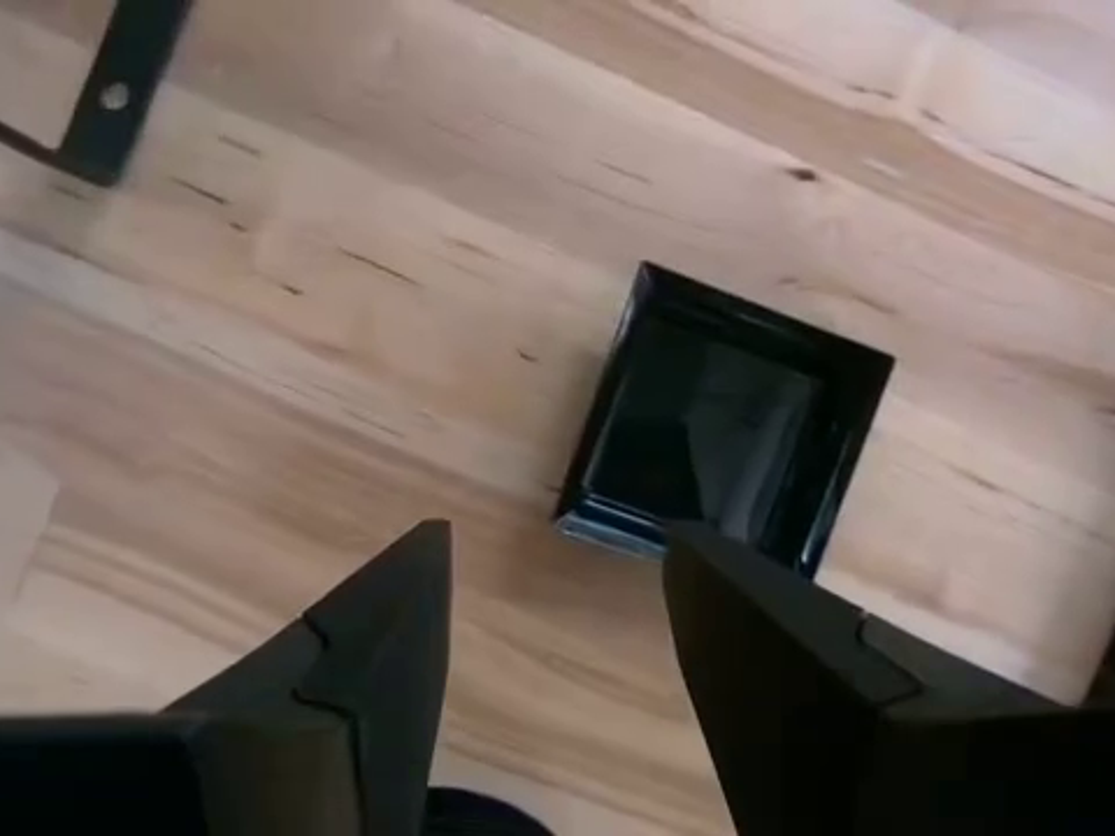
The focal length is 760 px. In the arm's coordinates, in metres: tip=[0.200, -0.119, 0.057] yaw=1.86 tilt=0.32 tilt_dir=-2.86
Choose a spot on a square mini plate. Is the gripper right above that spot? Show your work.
Square mini plate: pixel (739, 393)
Going straight down, the gripper lands at: (540, 486)
Gap right in the image ~ 0.046 m
Gap up in the image ~ 0.022 m
Image right, in the arm's axes = (cos(yaw), sin(yaw)) = (cos(1.86), sin(1.86)) = (-0.285, 0.958)
Image up, in the arm's axes = (-sin(yaw), cos(yaw)) = (-0.958, -0.285)
Move = gap right * image right + gap up * image up = 0.046 * (-0.285, 0.958) + 0.022 * (-0.958, -0.285) = (-0.034, 0.038) m
Goal = tip + move = (0.200, -0.119) + (-0.034, 0.038) = (0.166, -0.081) m
Distance to move = sqrt((-0.034)**2 + 0.038**2) = 0.051 m
Lined up (within 0.02 m)? 0.051 >= 0.02, so no
